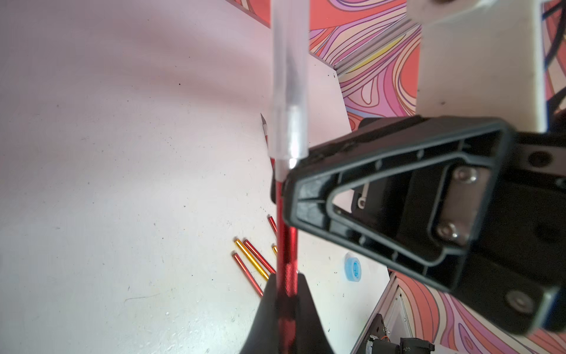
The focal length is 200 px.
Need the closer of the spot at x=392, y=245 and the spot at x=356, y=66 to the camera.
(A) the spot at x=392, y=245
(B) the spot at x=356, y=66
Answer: A
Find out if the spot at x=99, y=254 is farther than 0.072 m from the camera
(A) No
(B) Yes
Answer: B
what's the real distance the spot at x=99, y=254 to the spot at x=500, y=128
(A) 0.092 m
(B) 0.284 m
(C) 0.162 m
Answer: B
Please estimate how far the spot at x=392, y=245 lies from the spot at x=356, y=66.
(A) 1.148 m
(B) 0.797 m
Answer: B
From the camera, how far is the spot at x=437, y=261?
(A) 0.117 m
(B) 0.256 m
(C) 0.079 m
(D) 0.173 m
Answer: C
